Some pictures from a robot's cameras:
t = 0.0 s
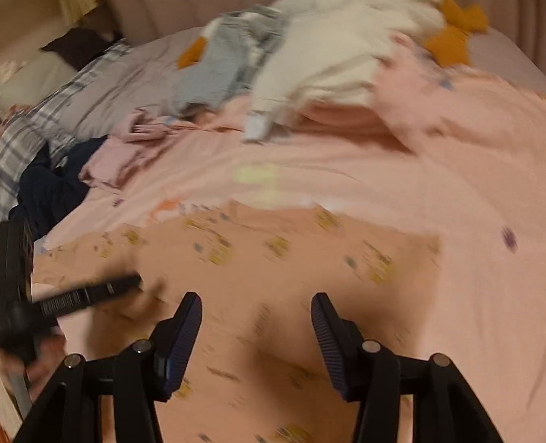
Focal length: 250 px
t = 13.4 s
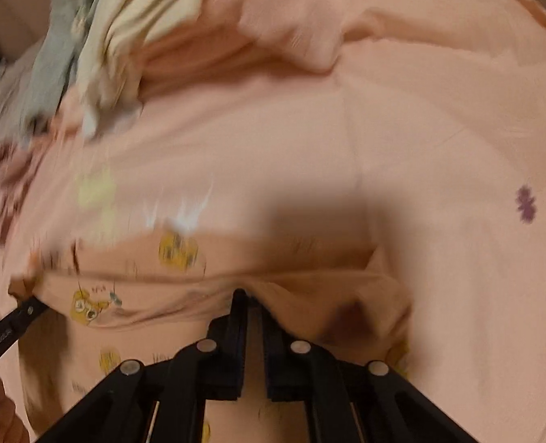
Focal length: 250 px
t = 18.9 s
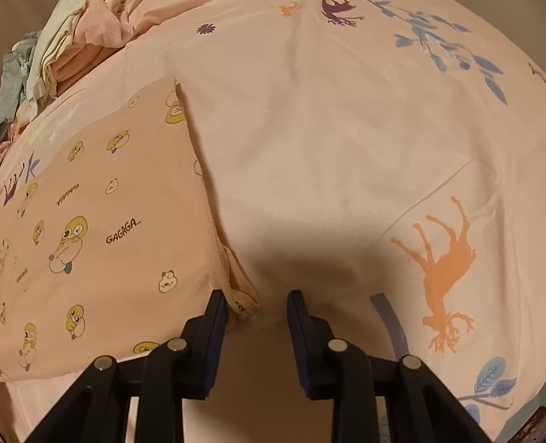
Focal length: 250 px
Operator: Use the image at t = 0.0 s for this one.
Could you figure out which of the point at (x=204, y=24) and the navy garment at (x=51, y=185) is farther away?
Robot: point at (x=204, y=24)
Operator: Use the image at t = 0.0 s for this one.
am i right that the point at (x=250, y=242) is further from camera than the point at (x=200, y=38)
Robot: No.
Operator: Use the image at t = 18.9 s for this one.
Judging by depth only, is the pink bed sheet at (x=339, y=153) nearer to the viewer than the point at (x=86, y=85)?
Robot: Yes.
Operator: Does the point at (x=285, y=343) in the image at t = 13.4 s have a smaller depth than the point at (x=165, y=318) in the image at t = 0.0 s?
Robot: Yes.
